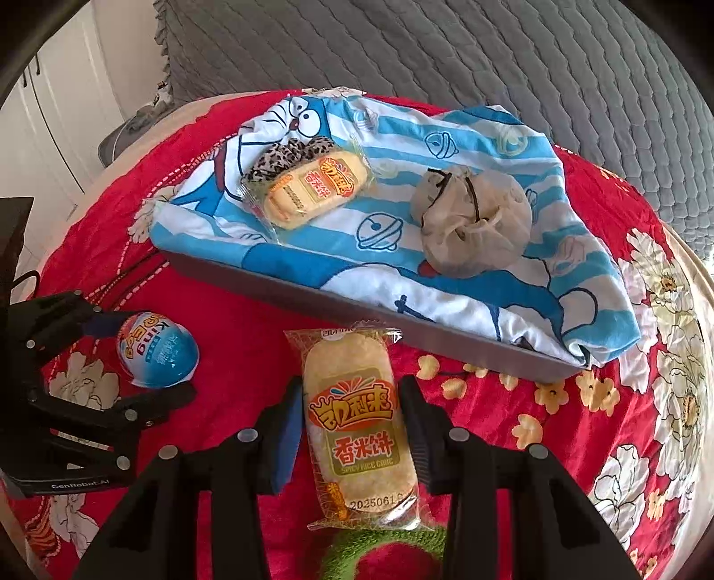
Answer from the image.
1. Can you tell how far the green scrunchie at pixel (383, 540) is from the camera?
around 9.1cm
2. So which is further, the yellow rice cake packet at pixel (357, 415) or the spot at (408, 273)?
the spot at (408, 273)
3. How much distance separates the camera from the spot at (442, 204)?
around 15.7cm
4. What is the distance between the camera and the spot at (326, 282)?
around 13.5cm
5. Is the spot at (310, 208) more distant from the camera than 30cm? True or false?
false
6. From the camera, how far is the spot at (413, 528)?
around 7.8cm
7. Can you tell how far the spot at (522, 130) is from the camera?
around 17.9cm
